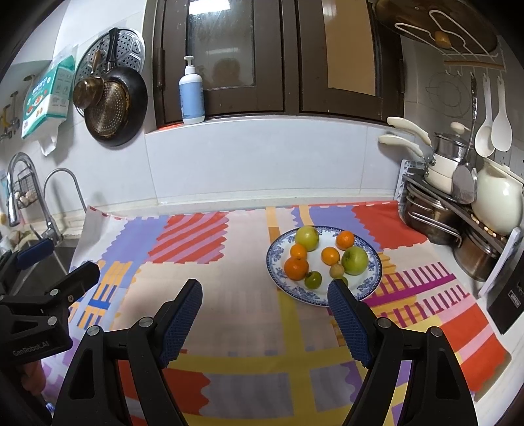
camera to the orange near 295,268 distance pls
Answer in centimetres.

32 cm.

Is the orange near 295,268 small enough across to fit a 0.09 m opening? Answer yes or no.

Yes.

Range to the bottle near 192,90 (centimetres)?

38 cm.

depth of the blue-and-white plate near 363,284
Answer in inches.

12 in.

